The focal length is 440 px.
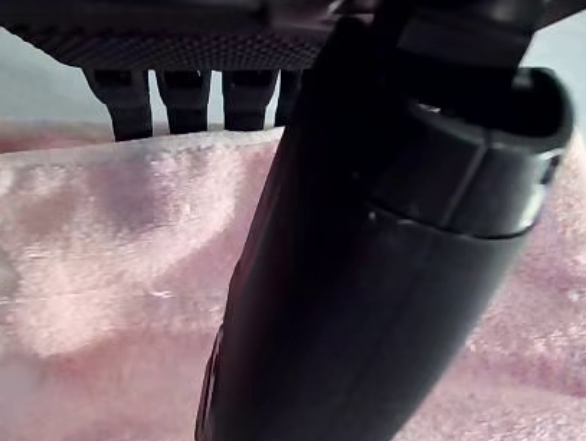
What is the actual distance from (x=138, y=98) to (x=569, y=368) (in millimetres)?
174

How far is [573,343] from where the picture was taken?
16.8 cm

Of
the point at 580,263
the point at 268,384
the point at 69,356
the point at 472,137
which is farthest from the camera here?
the point at 580,263

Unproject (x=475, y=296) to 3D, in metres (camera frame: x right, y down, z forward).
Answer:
(0.021, 0.009, 0.052)

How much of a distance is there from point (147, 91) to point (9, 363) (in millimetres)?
95

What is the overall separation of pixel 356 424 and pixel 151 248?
0.100m

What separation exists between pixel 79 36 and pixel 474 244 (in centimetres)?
6.2

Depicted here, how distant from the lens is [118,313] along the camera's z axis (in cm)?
14.0

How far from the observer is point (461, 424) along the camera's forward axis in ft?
0.497

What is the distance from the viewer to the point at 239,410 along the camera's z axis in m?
0.067

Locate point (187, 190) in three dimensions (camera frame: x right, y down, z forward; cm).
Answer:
(-3.7, -1.0, 14.9)

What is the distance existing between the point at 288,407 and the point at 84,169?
0.127 m

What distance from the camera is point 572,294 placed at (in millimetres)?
174

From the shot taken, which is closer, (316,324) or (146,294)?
(316,324)

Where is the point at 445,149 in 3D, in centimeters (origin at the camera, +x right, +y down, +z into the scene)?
(1.4, -0.7, 4.2)

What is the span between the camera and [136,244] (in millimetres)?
143

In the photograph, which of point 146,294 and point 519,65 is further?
point 146,294

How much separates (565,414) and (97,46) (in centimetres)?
17.6

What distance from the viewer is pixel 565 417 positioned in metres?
0.155

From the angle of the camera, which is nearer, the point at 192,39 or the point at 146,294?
the point at 192,39

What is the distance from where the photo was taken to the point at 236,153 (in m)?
0.151

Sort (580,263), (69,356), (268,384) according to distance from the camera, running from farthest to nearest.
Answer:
(580,263), (69,356), (268,384)

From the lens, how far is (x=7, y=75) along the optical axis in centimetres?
24.8
